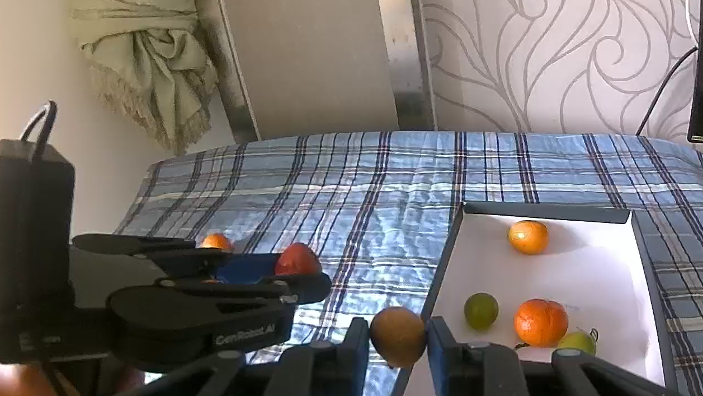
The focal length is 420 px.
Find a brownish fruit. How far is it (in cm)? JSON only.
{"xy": [395, 329], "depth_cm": 13.0}
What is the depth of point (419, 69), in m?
0.628
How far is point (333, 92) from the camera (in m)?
0.688
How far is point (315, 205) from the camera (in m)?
0.515
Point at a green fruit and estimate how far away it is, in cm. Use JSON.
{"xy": [482, 309], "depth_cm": 30.6}
